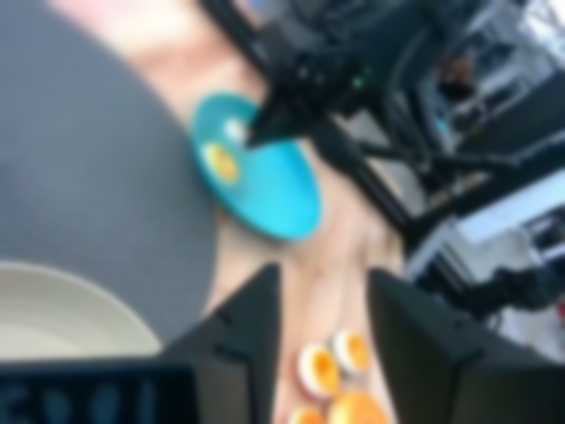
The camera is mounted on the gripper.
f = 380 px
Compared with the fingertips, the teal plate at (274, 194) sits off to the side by 37 mm left.
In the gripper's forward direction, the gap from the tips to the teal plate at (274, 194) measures 362 mm.
